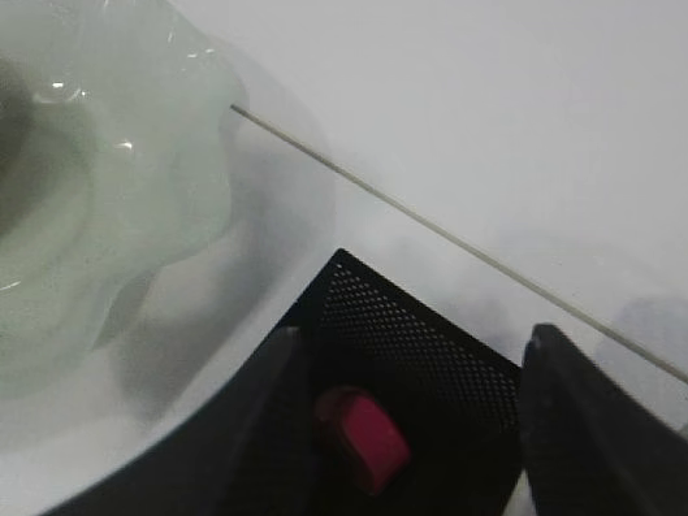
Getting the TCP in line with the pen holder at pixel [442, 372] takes 0.4in right and 1.9in down.
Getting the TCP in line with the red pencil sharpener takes 0.6in left and 3.4in down.
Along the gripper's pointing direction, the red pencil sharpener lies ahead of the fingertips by 2.6in.
